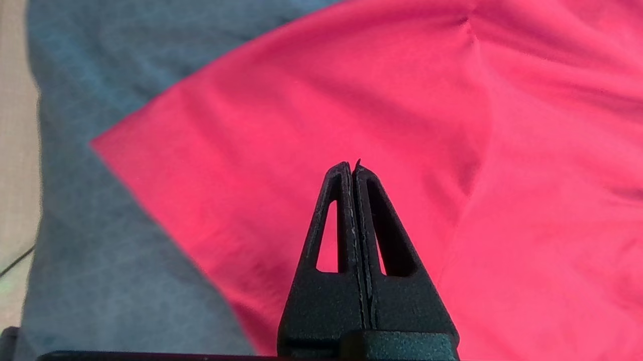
what depth is the surface at (356, 152) at
I need it in cm.
=> 15.7
The surface at (589, 17) and the surface at (101, 316): which is further from the camera?
=> surface at (589, 17)
I'd like the distance from the camera to the surface at (244, 18). I need it in cm.
=> 13.8
